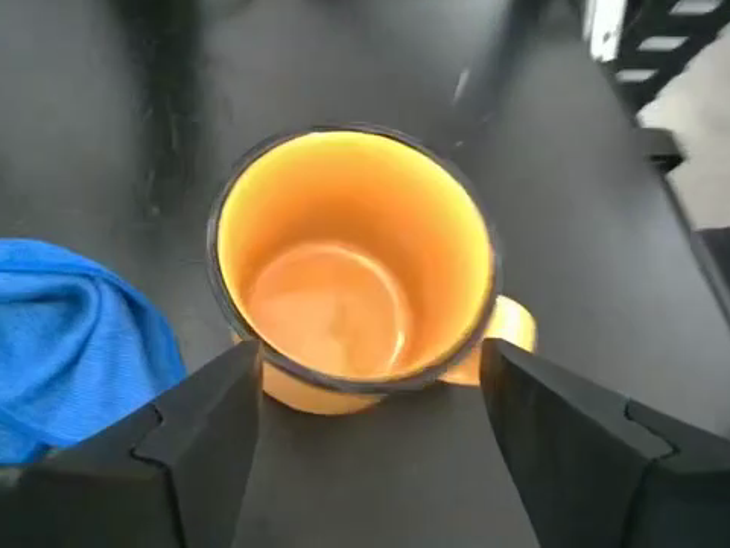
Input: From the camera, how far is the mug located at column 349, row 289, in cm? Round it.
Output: about 27 cm
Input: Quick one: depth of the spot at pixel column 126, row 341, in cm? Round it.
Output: about 22 cm
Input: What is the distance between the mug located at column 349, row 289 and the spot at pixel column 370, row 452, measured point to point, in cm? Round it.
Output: about 8 cm
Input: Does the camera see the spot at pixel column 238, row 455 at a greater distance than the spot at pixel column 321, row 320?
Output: nope
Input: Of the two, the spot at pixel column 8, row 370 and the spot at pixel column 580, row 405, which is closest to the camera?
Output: the spot at pixel column 580, row 405
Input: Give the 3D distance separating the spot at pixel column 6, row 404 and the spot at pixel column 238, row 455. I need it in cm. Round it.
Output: about 18 cm
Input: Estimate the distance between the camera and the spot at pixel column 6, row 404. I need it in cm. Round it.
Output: about 21 cm
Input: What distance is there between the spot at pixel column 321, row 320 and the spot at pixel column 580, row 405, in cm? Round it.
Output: about 19 cm
